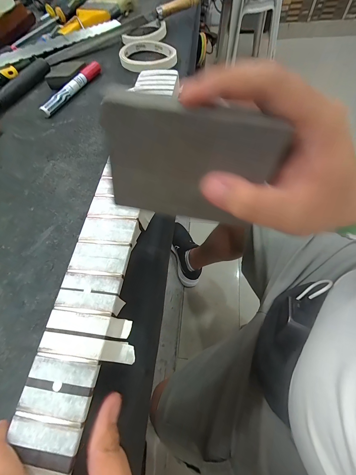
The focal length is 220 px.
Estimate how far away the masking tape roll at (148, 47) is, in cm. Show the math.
Edge pixels: (119, 59), (176, 52)
Actual size across the view ≈ 9.8 cm
Size in the image = √((176 - 119)² + (59 - 52)²) = 57 px
Depth = focal length × actual size / size in the image = 220 × 9.8 / 57 = 37.8 cm
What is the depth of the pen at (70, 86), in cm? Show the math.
Edge pixels: (44, 113), (99, 64)
Actual size across the view ≈ 11.4 cm
Size in the image = √((99 - 44)² + (113 - 64)²) = 74 px
Depth = focal length × actual size / size in the image = 220 × 11.4 / 74 = 33.9 cm
